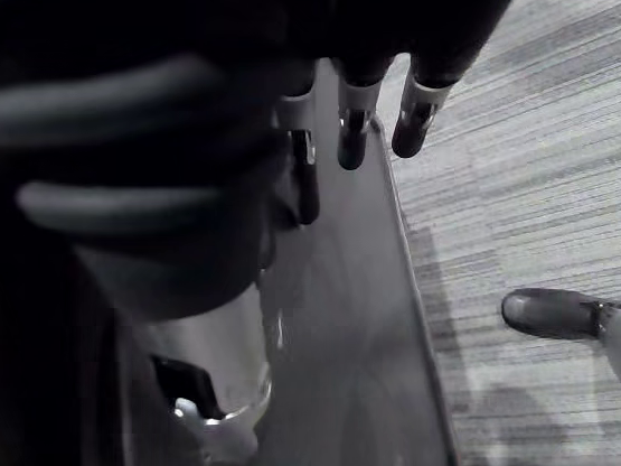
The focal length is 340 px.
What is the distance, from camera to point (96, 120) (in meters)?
0.042

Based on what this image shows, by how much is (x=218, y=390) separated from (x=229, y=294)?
0.93 inches

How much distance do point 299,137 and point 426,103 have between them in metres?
0.051

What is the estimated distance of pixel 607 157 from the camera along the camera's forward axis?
0.495m

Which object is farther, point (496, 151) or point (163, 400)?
point (496, 151)

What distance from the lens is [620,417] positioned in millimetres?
443

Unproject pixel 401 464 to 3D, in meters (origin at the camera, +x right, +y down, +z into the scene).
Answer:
(0.038, 0.098, 0.138)

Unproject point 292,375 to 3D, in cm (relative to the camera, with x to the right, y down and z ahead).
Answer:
(-0.6, 4.7, 10.7)

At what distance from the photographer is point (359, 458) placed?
0.374ft

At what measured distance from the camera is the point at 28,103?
0.038 m

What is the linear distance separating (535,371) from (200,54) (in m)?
0.615

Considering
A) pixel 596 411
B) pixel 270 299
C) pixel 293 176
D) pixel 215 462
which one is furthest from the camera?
pixel 596 411

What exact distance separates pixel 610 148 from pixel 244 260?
635 mm

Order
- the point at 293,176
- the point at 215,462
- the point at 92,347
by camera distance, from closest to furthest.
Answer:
the point at 92,347 → the point at 215,462 → the point at 293,176

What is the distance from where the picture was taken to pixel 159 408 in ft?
0.215

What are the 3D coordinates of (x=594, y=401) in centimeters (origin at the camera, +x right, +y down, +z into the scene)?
(39.5, 23.4, 45.8)

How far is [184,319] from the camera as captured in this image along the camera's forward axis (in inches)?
2.41

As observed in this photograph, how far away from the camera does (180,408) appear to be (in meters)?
0.069

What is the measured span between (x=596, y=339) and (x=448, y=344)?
196 mm

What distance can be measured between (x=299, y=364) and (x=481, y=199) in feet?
1.761

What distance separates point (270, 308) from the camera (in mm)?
119

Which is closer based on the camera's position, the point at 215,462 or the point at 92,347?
the point at 92,347

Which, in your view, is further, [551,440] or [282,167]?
[551,440]
